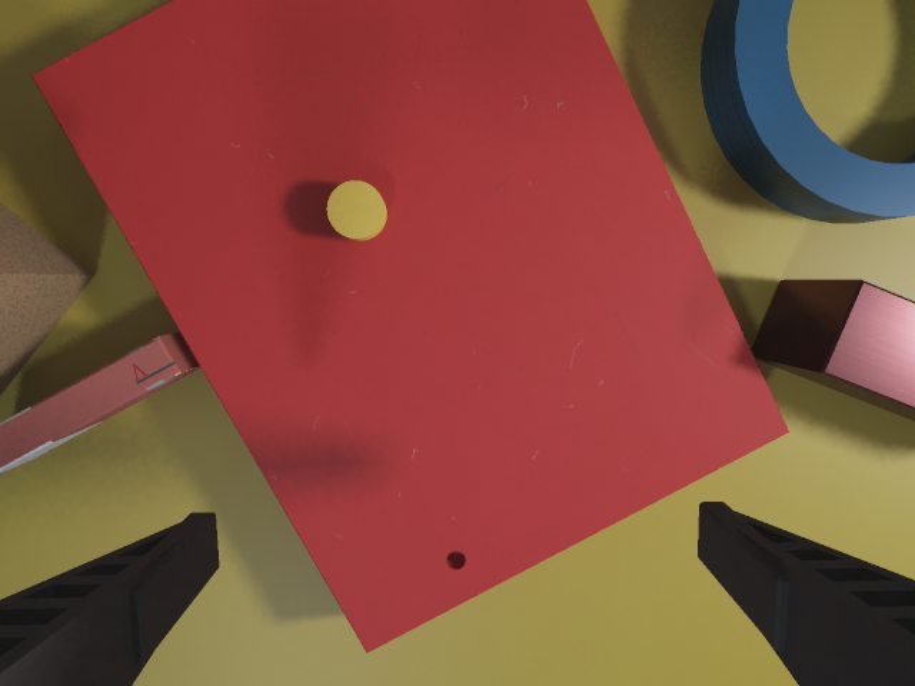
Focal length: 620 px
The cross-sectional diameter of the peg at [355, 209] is 1.6 cm.
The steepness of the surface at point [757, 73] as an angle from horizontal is 0°.
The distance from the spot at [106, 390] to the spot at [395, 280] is 9.1 cm.
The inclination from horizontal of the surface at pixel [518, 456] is 0°.
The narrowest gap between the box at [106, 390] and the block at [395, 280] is 0.4 cm.
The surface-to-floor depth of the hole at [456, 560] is 0.5 cm.
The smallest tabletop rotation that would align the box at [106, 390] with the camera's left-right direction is 28°.
